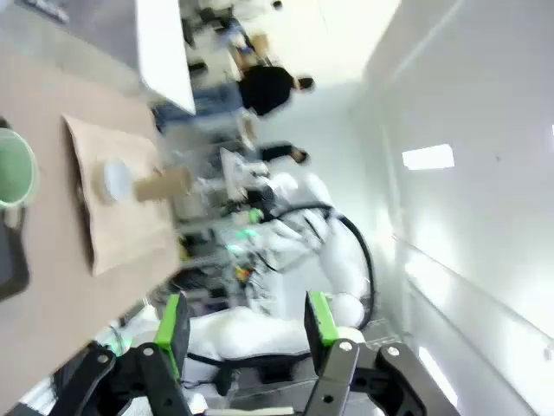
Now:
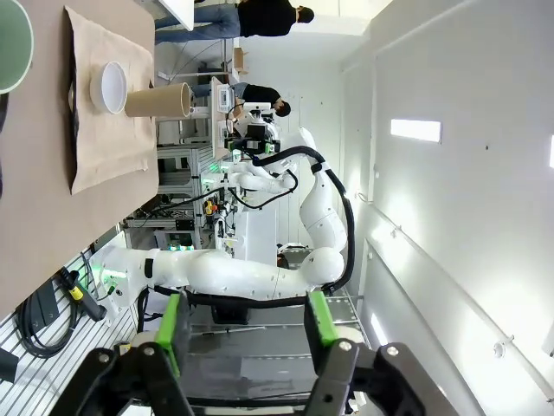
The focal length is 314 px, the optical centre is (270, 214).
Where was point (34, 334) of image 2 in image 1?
hidden
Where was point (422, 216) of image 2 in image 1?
[452, 242]
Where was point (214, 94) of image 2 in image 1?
[226, 164]
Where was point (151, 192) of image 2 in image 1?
[172, 265]
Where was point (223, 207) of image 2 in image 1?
[253, 270]
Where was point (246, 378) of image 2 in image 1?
out of view
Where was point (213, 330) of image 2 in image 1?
[262, 391]
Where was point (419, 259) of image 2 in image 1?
[455, 283]
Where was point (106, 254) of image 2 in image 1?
[138, 328]
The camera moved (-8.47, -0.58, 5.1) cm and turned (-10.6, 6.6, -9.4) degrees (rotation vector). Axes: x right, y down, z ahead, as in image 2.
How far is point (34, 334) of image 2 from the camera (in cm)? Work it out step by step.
Match in image 1: hidden, so can't triangulate
Depth by eye ≈ 49.9 cm
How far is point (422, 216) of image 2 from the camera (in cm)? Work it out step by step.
Match in image 1: (452, 242)
Lens distortion: too large to triangulate
Depth by eye ≈ 308.1 cm
